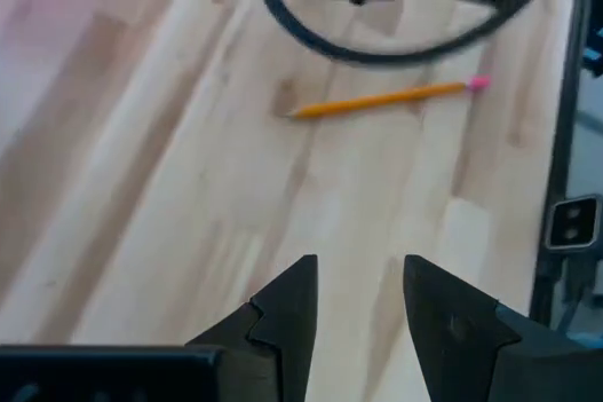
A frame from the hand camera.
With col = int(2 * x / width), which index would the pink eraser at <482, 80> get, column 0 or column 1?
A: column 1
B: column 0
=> A: column 1
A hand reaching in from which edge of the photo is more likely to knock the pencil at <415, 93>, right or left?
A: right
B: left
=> A: right
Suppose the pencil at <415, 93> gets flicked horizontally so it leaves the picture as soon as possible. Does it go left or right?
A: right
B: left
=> A: right
